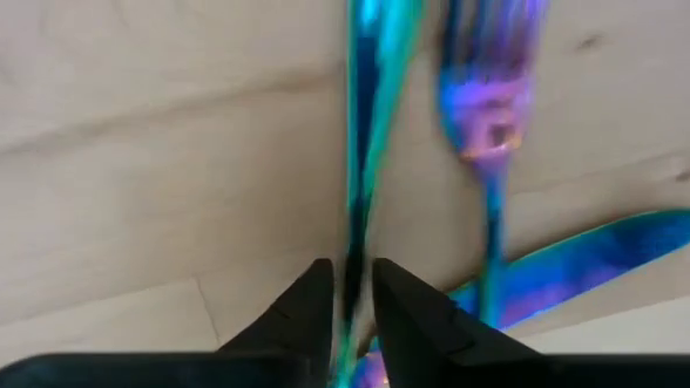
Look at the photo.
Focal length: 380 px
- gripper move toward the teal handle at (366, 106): Right 0 centimeters, up 5 centimeters and forward 1 centimeter.
